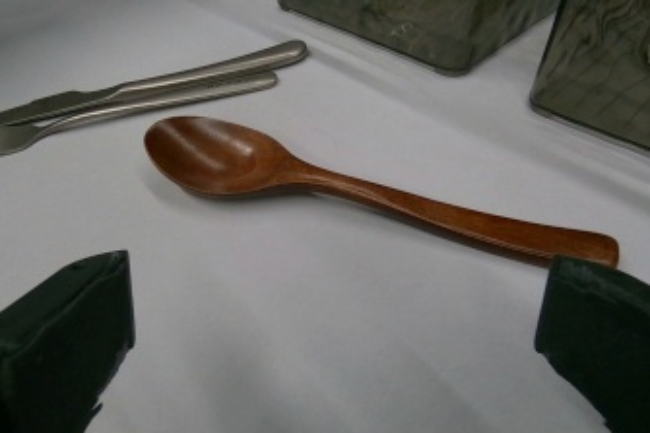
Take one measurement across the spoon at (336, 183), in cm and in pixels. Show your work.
Real size ≈ 17.6 cm
Opposite edges: (144, 144), (616, 240)
Size in the image = sqrt((616 - 144)^2 + (240 - 144)^2) = 482 px
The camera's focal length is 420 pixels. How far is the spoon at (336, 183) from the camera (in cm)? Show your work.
Distance = focal length * real size / size in the image = 420 * 17.6 / 482 = 15.3 cm
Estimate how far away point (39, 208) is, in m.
0.188
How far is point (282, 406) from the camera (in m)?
0.120
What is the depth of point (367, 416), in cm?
11.5
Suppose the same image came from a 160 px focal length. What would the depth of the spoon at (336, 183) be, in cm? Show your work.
Distance = focal length * real size / size in the image = 160 * 17.6 / 482 = 5.8 cm
